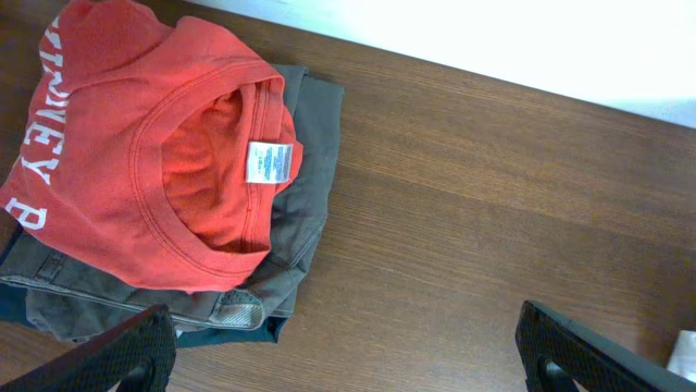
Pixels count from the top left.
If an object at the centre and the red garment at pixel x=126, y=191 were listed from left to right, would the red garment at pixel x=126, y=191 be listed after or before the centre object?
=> Before.
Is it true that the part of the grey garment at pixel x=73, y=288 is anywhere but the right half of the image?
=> Yes.
